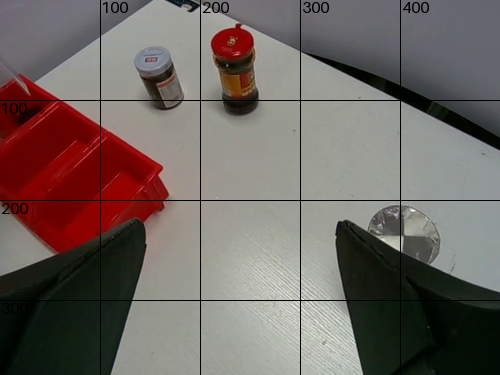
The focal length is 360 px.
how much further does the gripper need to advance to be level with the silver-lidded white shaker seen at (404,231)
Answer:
10.4 cm.
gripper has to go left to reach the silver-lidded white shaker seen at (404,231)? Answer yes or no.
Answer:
No.
